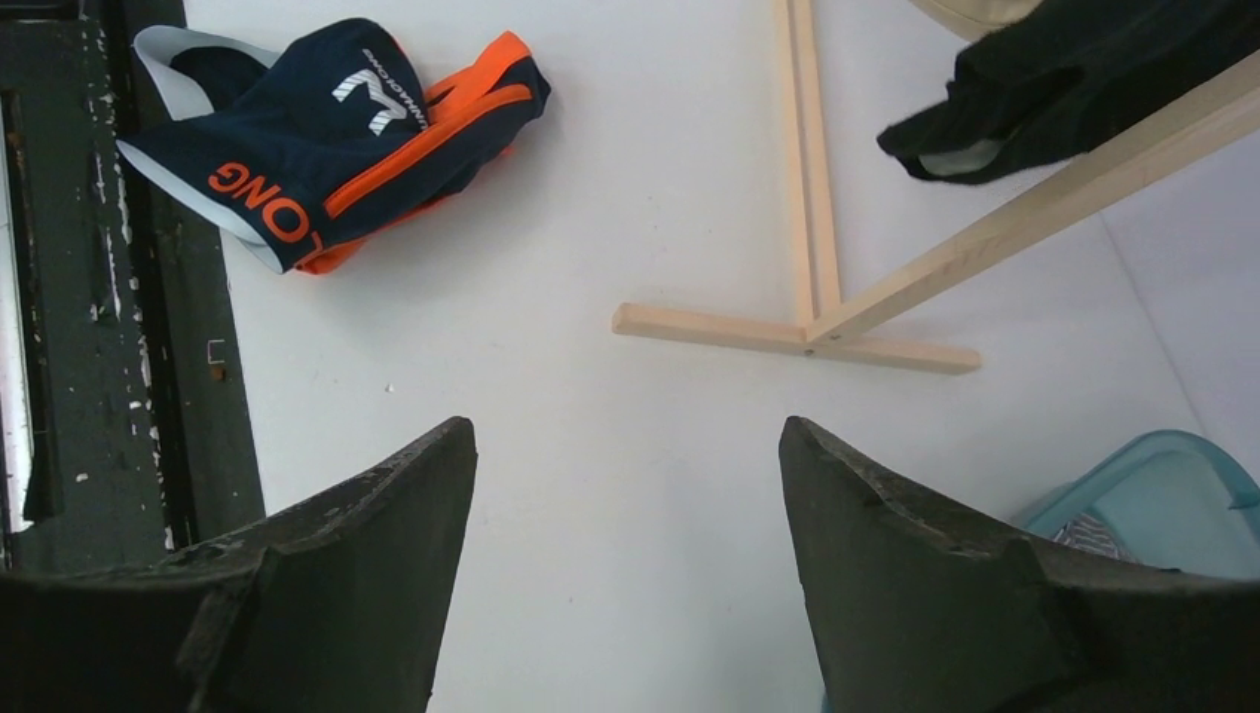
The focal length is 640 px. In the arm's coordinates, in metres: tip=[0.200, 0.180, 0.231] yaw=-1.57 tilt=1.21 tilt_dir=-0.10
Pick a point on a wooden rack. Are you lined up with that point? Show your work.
Wooden rack: at (1210, 118)
Where the gripper would land, going straight down: (527, 503)
Offset right in the image: about 0.186 m
Offset up in the image: about 0.106 m
Image right, in the arm's axes = (cos(yaw), sin(yaw)) = (cos(-1.57), sin(-1.57)) = (0.001, -1.000)
Image up, in the arm's axes = (-sin(yaw), cos(yaw)) = (1.000, 0.001)
Move = offset right * image right + offset up * image up = 0.186 * (0.001, -1.000) + 0.106 * (1.000, 0.001) = (0.106, -0.186) m
New position = tip + move = (0.200, 0.180) + (0.106, -0.186) = (0.306, -0.006) m
Length of the move = sqrt(0.106^2 + (-0.186)^2) = 0.214 m
Lined up (within 0.02 m)? 0.214 >= 0.02, so no
